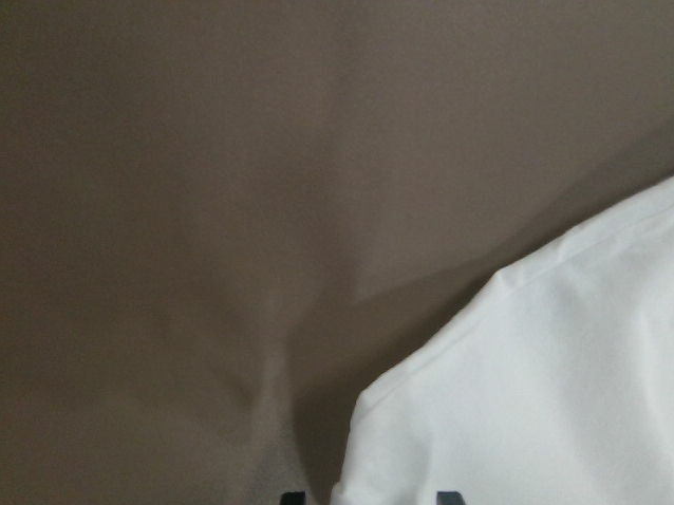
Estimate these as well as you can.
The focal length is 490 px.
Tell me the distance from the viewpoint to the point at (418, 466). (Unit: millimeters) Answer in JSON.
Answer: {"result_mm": 183}
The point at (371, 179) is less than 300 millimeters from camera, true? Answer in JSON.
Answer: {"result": true}
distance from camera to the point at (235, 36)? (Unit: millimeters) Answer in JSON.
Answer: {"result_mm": 152}
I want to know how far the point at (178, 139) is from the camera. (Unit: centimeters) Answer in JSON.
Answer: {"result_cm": 15.3}
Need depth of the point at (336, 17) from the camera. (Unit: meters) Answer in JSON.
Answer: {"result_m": 0.159}
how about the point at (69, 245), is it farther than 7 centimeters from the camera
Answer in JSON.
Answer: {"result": true}
